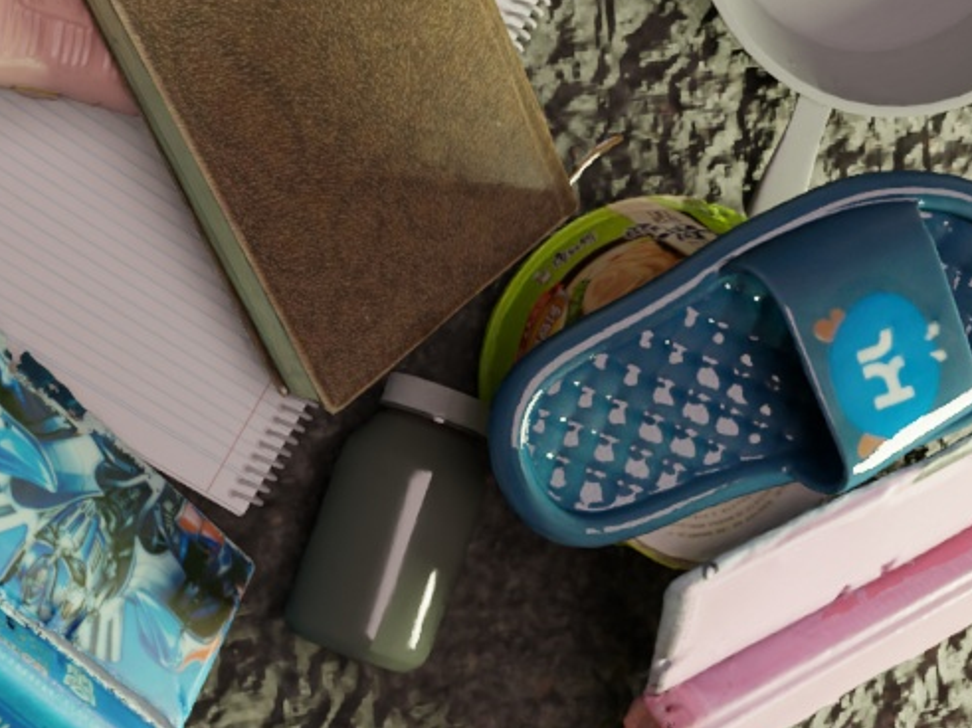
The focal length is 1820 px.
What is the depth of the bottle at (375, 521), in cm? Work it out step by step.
Edges: (448, 386), (341, 655)
Actual size ≈ 11.2 cm
Apparent size = √((448 − 341)² + (655 − 386)²) = 289 px
Distance = focal length × actual size / apparent size = 1820 × 11.2 / 289 = 70.5 cm
